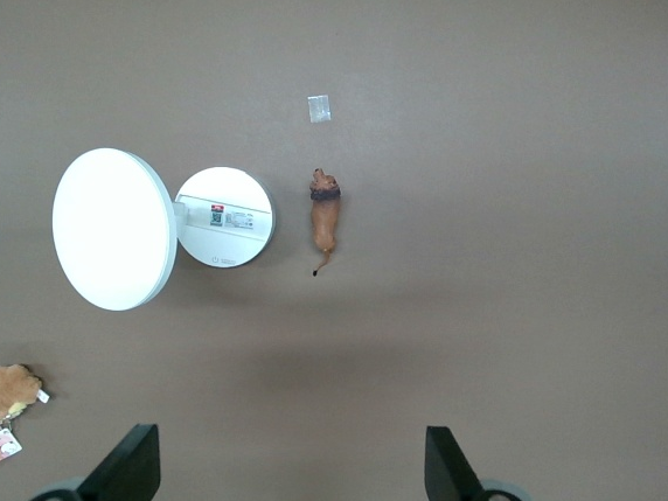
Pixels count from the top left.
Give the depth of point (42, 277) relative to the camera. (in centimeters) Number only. 56.7
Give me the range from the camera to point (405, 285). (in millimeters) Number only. 576
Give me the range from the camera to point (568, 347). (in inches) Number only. 23.2
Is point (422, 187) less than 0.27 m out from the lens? No.
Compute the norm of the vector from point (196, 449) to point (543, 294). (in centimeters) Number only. 50.1
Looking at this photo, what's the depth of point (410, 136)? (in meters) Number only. 0.554
